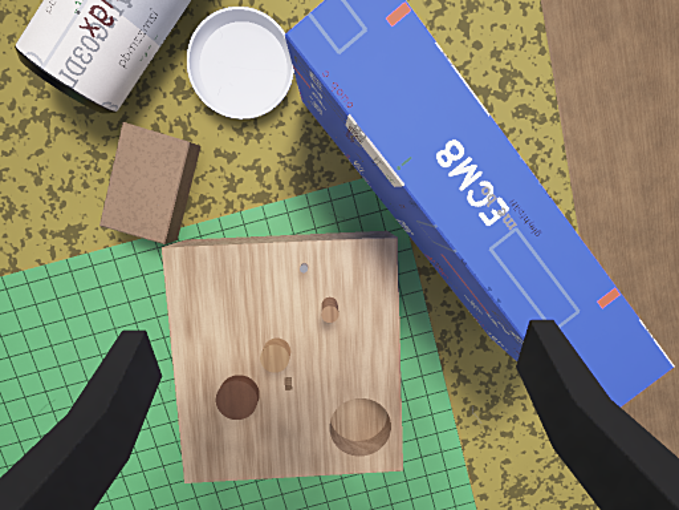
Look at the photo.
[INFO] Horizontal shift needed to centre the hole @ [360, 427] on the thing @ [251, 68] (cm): 21.9
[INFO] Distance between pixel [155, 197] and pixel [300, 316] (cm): 10.7
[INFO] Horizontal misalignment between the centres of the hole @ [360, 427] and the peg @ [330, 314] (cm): 7.4
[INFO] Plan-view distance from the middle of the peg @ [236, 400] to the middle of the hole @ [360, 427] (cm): 7.2
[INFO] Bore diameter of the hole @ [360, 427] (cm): 3.6
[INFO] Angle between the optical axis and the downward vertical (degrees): 8
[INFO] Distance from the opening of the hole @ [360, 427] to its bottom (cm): 1.6
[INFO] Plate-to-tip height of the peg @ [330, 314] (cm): 1.9
